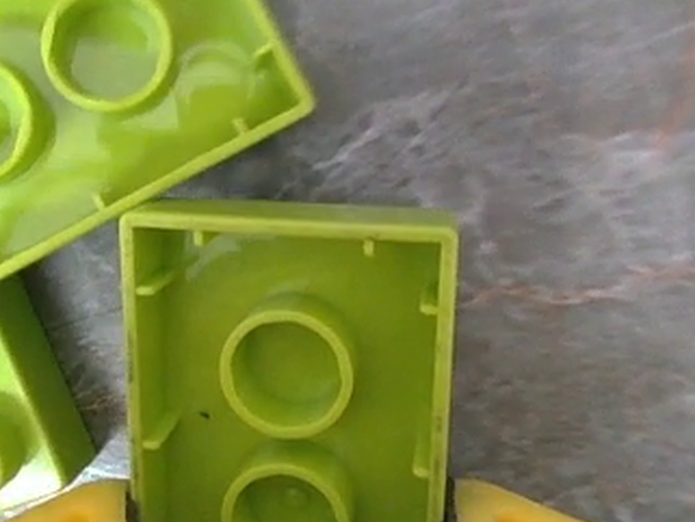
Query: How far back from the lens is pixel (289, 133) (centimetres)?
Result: approximately 9.8 cm
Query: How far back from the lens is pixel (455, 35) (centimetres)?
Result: approximately 9.4 cm
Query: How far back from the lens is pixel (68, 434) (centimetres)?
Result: approximately 10.3 cm
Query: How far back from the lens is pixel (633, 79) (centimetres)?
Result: approximately 9.3 cm
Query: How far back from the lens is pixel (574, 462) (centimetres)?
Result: approximately 10.2 cm
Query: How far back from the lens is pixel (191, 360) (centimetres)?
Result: approximately 8.9 cm
